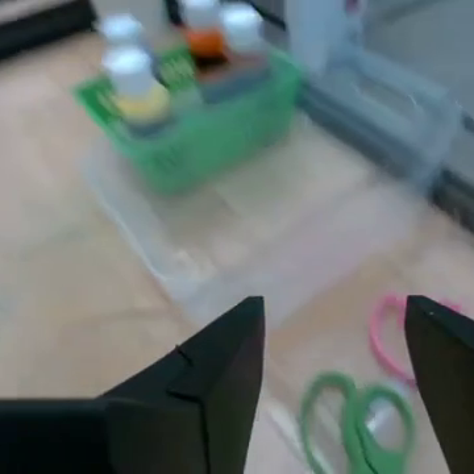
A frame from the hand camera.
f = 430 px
If the green-handled scissors near (x=379, y=454) gets towed away from the middle of the image, which side goes last, right or left?
left
If the gripper moved left, as seen from its wrist camera, would that carry it toward the pink scissors near (x=394, y=302)?
no
Turn the image a quarter turn counterclockwise. Which of the pink scissors near (x=394, y=302) or the green-handled scissors near (x=379, y=454) would then be further right?
the green-handled scissors
